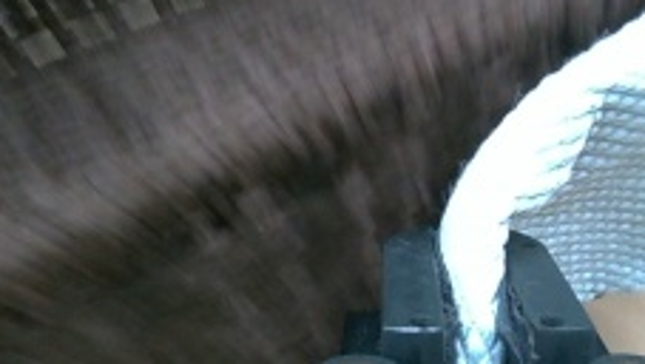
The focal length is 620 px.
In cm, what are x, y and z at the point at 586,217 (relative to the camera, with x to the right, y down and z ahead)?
(5.5, 0.7, 12.4)

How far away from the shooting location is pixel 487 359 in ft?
0.265

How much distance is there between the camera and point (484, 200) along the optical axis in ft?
0.298

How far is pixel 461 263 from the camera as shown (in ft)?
0.289

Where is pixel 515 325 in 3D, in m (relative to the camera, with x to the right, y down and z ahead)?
(0.025, 0.019, 0.077)

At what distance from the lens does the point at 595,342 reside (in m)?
0.071

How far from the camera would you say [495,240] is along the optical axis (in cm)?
8.9

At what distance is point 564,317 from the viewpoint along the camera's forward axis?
7.3 centimetres

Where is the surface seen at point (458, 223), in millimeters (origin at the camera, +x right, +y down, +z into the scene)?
(21, 6, 91)

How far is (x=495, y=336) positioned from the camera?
0.082 meters

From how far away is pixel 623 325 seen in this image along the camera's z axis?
7.11 inches

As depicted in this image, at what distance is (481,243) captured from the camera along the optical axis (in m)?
0.088
